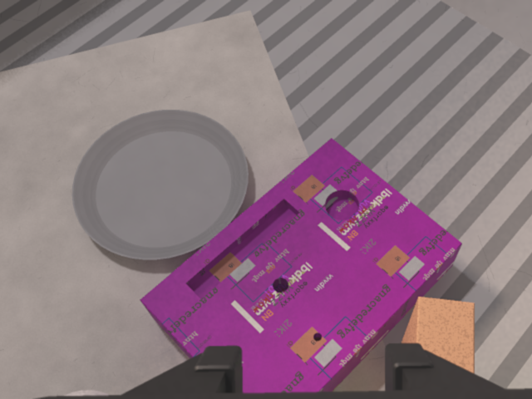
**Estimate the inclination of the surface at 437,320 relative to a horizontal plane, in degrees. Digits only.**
0

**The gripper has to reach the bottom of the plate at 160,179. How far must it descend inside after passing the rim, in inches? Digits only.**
0.4

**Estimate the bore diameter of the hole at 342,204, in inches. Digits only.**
0.9

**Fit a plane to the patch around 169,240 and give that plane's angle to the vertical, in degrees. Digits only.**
90

